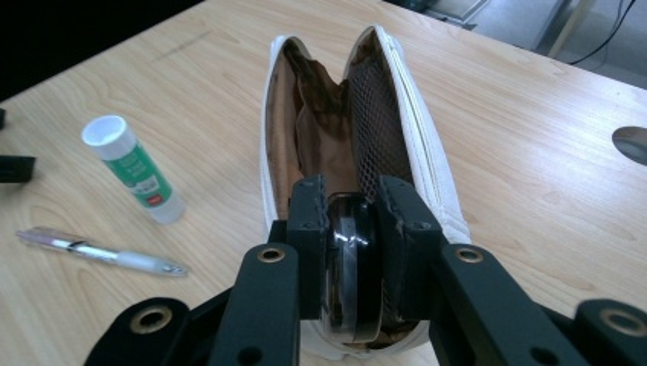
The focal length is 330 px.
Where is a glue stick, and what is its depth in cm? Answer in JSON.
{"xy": [109, 136], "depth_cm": 19.5}
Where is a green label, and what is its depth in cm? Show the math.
Pixel: (133, 168)
Opposite edges: (128, 187), (156, 166)
Span in pixels = sqrt((156 - 128)^2 + (187 - 166)^2) = 35 px
Physical span: about 2.2 cm
Distance from the camera = focal length * physical span / span in pixels = 330 * 2.2 / 35 = 20.7 cm
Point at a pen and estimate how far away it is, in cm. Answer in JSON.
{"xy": [48, 238], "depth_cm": 25.5}
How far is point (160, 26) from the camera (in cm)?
44.8
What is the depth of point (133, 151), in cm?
20.8
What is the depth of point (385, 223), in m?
0.09
